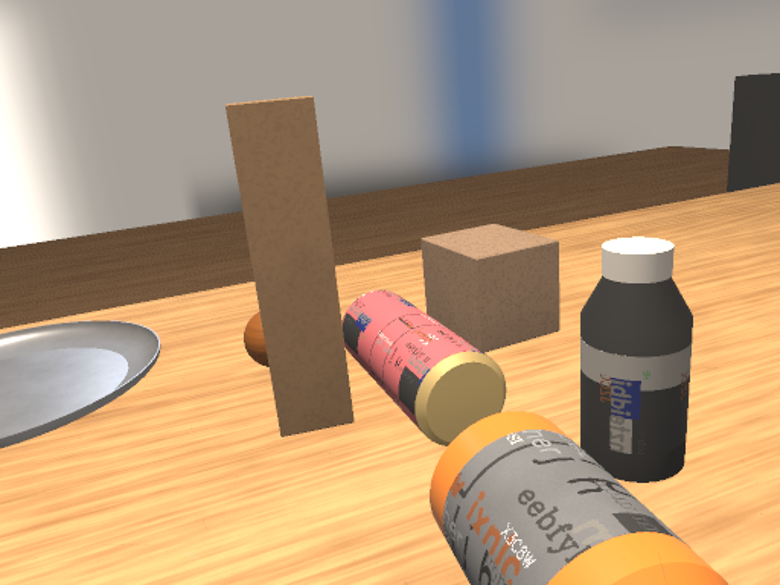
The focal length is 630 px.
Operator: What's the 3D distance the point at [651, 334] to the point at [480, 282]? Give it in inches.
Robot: 7
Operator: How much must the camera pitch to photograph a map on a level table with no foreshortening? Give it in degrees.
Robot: 72
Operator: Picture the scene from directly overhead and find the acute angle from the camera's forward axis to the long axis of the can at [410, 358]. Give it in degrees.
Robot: 20
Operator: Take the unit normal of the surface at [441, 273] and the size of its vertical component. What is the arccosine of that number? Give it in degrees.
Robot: 90
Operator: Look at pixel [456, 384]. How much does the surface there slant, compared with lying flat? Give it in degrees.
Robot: 90
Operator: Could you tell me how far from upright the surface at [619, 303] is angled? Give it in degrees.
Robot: 28
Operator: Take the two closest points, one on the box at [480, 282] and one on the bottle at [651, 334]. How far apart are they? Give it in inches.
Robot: 5
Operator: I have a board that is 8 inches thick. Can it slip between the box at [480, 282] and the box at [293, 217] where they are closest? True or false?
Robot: false
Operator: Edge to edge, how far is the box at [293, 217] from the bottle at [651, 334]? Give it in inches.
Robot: 5
